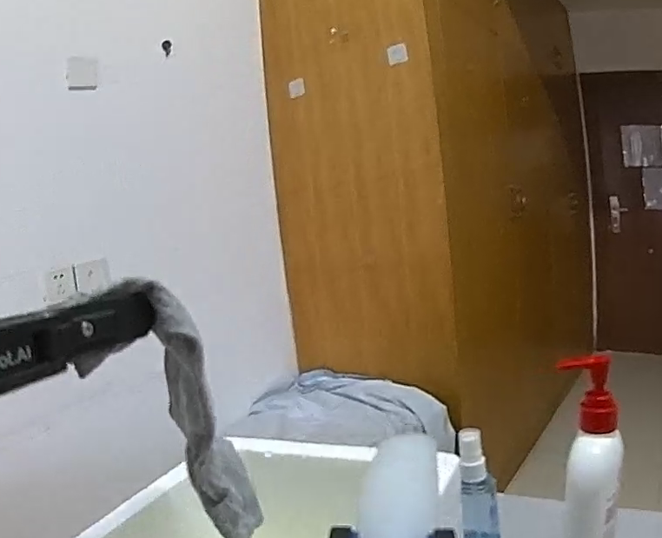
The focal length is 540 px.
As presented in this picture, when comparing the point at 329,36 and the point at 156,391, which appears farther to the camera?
the point at 329,36

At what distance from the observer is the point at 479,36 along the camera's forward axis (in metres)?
1.758

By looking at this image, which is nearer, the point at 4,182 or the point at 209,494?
the point at 209,494

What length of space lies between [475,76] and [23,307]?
1494 millimetres

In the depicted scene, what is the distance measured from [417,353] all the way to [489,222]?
0.519 m

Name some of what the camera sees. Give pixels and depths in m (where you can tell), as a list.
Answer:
- white pump bottle (591, 511): 0.303 m
- open white foam box (148, 511): 0.274 m
- blue spray bottle (478, 511): 0.392 m
- light blue cloth (339, 398): 1.561 m
- sock (208, 441)

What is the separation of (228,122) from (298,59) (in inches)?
11.98

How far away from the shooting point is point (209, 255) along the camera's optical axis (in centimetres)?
153.4

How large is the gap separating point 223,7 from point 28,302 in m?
1.098

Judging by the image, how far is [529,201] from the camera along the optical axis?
2129 millimetres

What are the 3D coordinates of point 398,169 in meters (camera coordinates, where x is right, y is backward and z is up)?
(0.184, -1.504, 0.290)

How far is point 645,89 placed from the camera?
313.3cm

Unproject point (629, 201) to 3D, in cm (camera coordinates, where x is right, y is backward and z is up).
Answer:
(203.0, -330.3, 57.9)

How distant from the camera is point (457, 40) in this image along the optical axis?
1.575 meters

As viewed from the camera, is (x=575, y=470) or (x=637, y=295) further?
(x=637, y=295)

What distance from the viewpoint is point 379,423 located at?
1.360 meters

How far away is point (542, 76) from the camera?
2.511 m

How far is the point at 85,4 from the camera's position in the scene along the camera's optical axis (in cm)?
119.5
